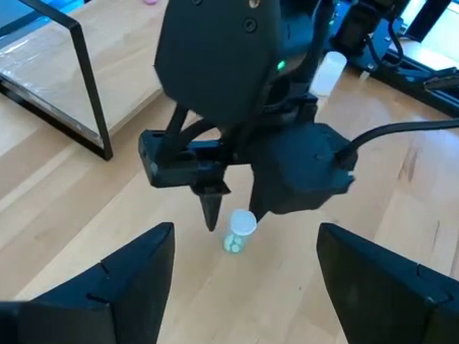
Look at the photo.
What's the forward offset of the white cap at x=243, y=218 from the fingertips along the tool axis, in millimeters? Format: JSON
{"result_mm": 190}
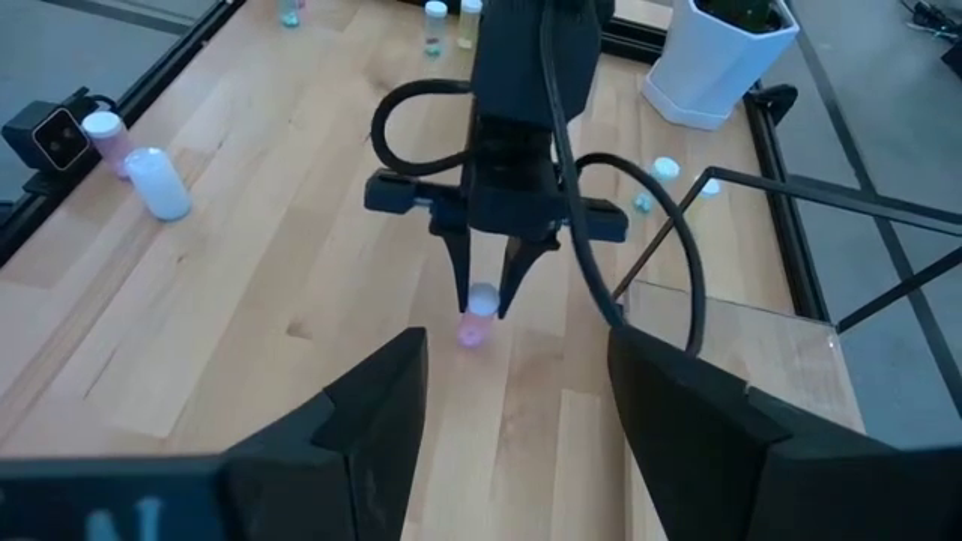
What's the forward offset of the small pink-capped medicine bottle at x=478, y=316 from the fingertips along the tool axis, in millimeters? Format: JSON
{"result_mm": 250}
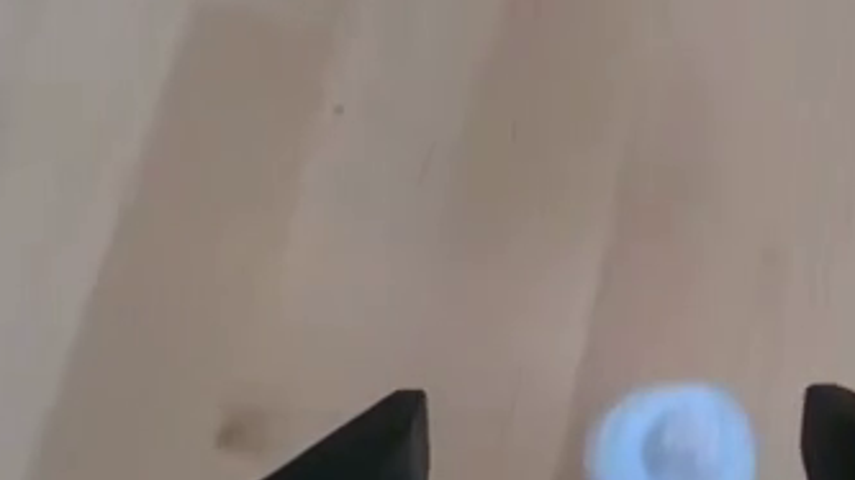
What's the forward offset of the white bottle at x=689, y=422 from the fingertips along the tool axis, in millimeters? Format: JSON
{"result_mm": 115}
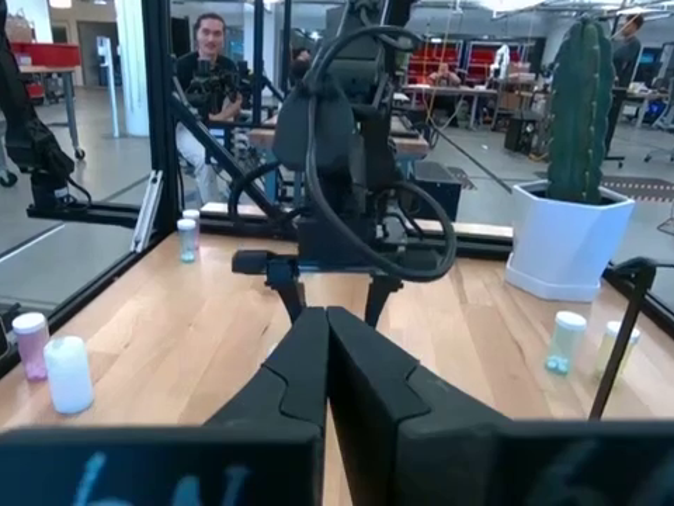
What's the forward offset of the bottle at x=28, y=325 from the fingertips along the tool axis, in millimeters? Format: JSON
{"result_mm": 269}
